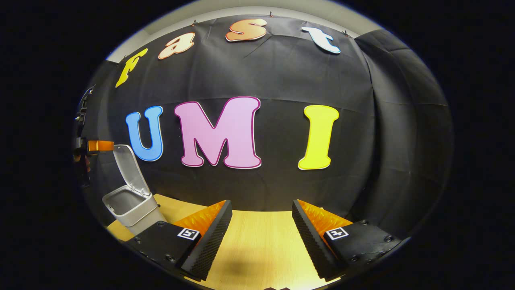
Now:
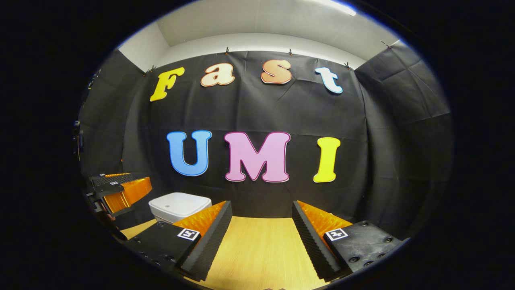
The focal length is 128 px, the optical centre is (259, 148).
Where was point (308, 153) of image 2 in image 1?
[290, 128]
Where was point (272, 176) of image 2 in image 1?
[237, 160]
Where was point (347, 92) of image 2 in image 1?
[347, 55]
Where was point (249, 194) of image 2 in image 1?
[211, 184]
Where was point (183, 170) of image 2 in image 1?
[142, 155]
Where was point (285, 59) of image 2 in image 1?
[261, 18]
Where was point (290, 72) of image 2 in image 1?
[265, 28]
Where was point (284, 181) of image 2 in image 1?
[255, 168]
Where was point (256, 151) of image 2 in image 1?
[213, 125]
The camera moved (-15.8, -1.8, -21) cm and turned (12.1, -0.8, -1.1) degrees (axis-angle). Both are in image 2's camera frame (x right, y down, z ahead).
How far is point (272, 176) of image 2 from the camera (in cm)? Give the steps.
Match in image 1: (237, 160)
Lens distortion: small
Without the rotation = (237, 160) rotated by (-12.1, 0.8, 1.1) degrees = (237, 188)
Shift in x = 237 - 272 = -35 px
Pixels from centre = 237 - 259 = -22 px
Depth = (focal length * move right - pixels from centre * move ahead) / shift = (128 * (-15.8) - (-22) * (-21)) / (-35) = (-2022.4 - 462) / (-35) = -2484.4 / (-35) = 71.0 cm
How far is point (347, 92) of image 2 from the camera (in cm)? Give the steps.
Match in image 1: (347, 55)
Lens distortion: too large to triangulate
Estimated depth ≈ 73.2 cm
